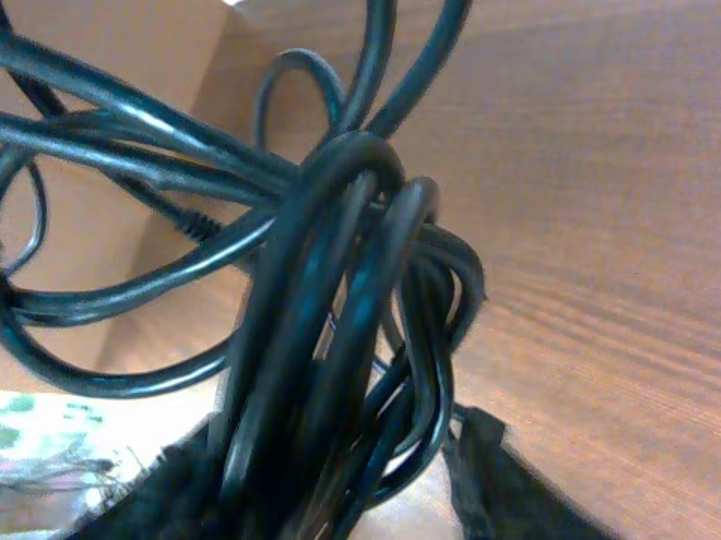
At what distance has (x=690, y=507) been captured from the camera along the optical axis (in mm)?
299

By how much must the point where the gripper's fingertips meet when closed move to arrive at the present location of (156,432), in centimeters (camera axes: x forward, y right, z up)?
(62.9, -30.4, -21.1)

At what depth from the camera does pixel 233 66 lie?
2.898 ft

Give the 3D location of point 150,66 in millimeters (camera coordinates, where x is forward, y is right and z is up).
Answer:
(884, -387, 376)

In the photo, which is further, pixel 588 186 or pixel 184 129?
pixel 588 186

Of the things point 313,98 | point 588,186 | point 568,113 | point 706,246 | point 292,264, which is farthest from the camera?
point 313,98

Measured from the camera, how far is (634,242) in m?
0.359

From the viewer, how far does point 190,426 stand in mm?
671

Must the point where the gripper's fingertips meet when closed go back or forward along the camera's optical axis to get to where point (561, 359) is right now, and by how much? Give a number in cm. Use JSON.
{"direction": "forward", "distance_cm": 27.7}

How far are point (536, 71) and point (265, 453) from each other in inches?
18.46

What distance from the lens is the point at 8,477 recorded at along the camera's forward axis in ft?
7.549

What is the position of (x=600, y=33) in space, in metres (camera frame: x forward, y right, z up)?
(0.421, 0.206, 0.204)

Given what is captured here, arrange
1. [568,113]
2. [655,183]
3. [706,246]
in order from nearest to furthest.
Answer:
[706,246]
[655,183]
[568,113]

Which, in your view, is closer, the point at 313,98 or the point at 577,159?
the point at 577,159

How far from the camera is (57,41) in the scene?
0.770 metres

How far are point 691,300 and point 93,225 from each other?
0.927 meters

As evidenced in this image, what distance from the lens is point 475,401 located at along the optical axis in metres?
0.407

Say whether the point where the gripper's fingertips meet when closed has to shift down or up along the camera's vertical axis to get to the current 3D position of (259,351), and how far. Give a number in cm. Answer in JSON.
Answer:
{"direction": "up", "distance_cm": 2.2}

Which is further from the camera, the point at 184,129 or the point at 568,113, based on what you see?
the point at 568,113

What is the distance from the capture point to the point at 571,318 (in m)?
0.374

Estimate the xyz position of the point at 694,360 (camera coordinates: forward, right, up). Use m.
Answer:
(0.317, 0.215, -0.058)

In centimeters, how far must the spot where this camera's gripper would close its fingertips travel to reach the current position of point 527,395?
32.1

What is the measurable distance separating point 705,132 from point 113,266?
0.947 meters

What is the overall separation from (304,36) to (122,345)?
2.056ft

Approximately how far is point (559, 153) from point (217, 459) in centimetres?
41.1

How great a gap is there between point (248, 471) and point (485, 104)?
1.553 ft

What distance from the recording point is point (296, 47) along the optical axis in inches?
29.62
